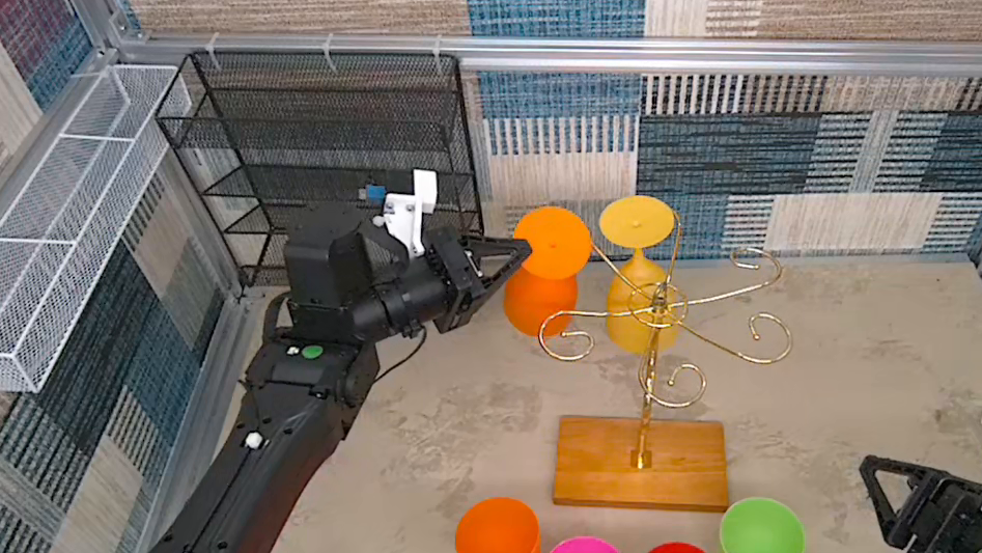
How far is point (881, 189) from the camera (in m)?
1.18
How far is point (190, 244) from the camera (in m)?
1.15
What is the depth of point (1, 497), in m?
0.77
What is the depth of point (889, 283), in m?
1.22
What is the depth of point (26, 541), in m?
0.80
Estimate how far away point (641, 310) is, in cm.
75.3
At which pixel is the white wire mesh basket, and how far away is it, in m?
(3, 327), 0.713 m
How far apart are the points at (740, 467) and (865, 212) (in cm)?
47.8
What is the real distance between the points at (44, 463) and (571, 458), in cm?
58.3
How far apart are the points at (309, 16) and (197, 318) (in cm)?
49.1
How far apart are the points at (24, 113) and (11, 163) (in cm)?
6.1
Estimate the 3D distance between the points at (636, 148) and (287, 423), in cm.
72.4
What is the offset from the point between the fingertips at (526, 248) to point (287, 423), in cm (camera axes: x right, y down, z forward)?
-15.0, 14.6, -20.5
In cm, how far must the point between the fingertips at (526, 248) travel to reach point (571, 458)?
35.3
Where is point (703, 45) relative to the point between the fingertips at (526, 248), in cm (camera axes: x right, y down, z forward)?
20.6, -28.5, 24.3
